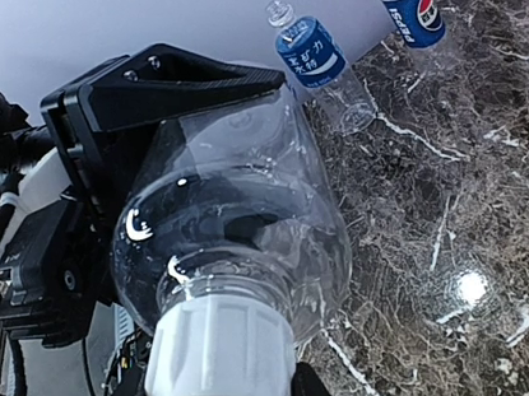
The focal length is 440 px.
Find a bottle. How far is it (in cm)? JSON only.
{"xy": [310, 52], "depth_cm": 49.0}
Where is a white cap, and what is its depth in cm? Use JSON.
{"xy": [222, 360], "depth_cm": 7.6}
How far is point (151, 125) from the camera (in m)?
0.184
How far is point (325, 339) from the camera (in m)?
0.420
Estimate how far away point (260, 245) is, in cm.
10.5
